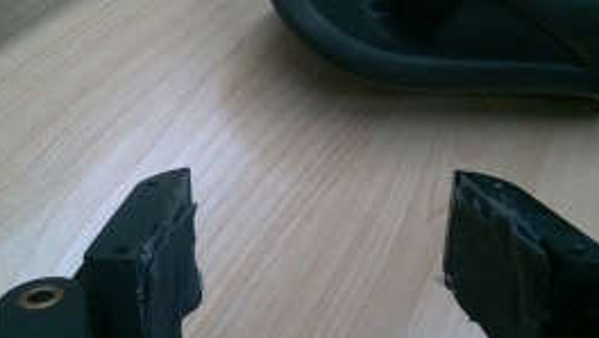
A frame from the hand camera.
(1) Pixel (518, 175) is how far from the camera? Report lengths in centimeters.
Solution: 28.1 centimeters
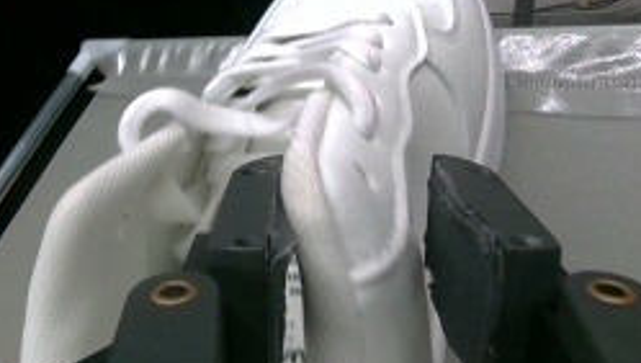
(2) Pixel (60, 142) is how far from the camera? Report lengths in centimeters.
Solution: 31.1 centimeters
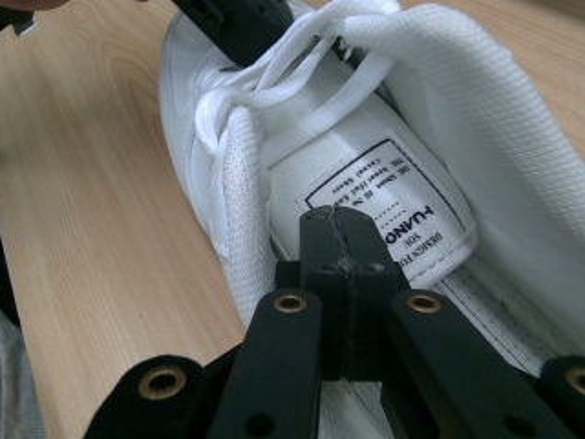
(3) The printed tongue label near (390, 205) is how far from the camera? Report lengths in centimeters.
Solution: 11.8 centimeters
